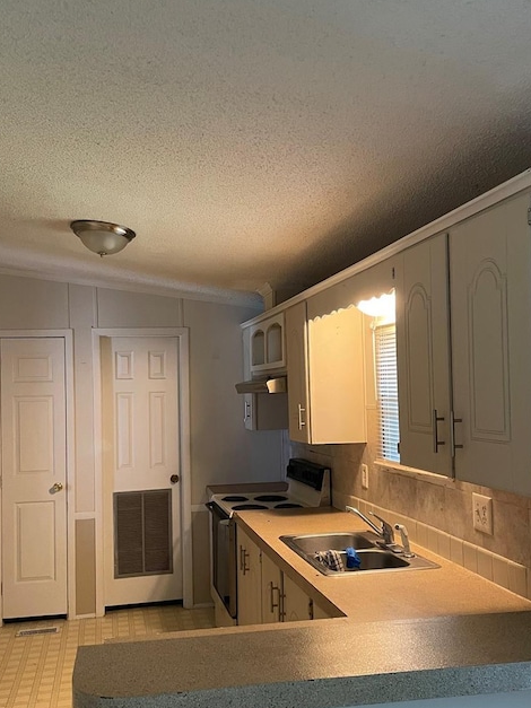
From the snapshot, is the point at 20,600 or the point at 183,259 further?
the point at 20,600

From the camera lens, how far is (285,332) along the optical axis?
3592mm

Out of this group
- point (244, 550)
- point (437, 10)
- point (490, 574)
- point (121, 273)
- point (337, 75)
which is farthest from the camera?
point (121, 273)

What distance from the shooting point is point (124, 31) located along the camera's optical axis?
4.20 ft

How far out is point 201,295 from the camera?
4.66m

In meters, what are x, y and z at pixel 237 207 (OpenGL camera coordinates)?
(-0.11, 0.58, -2.51)

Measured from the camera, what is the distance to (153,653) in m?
1.33

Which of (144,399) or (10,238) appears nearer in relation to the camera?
(10,238)

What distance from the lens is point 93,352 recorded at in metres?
4.45

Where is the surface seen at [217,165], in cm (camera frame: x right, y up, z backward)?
(-16, 61, -206)

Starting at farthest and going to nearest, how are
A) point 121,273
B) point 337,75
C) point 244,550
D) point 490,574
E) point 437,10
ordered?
point 121,273, point 244,550, point 490,574, point 337,75, point 437,10

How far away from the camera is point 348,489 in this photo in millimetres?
3409

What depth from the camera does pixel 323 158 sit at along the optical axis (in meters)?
1.94

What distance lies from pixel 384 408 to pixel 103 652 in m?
1.95

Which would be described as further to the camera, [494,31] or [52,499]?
[52,499]

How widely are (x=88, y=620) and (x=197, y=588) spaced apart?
800mm

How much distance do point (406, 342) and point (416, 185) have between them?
523 millimetres

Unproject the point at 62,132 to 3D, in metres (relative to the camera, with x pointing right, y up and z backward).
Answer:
(-0.60, 0.65, -1.85)

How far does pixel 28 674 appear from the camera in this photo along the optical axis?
135 inches

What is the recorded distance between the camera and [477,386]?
1.72m

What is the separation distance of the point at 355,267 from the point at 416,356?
615 millimetres

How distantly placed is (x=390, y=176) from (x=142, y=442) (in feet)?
10.1

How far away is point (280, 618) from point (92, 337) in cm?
259
